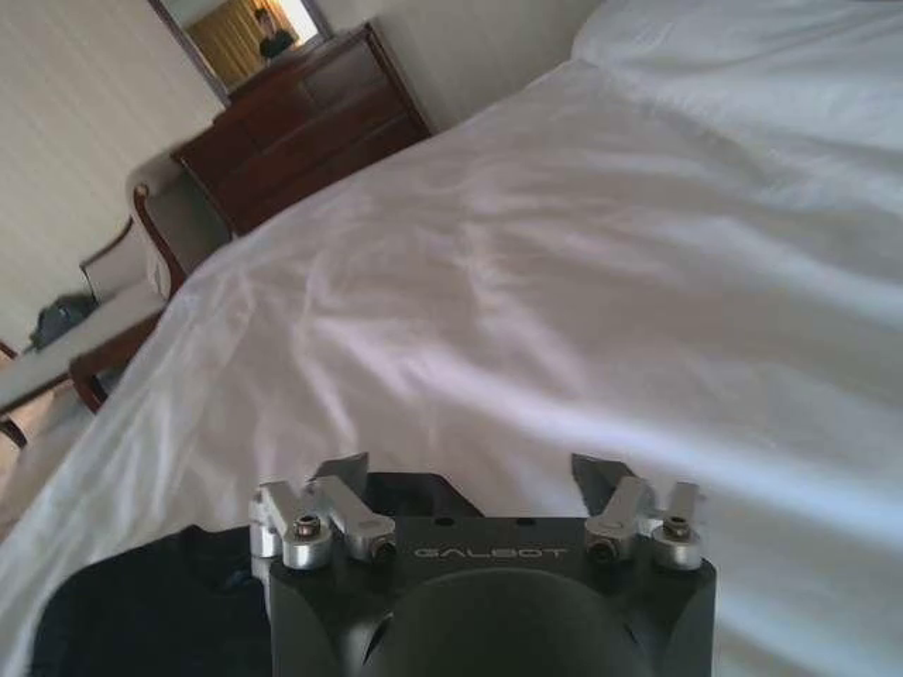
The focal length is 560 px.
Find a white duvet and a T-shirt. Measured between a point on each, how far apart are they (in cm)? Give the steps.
White duvet: at (638, 267), depth ≈ 46.0 cm
T-shirt: at (274, 45), depth ≈ 282.6 cm
Offset in the image plane ≈ 180.0 cm
Depth offset = 282.6 − 46.0 = 236.6 cm
Distance = √(offset in the image plane² + depth offset²) = √(180.0² + 236.6²) = 297.3 cm
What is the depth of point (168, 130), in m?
3.045
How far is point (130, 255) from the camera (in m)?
3.303
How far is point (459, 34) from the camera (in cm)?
285.0
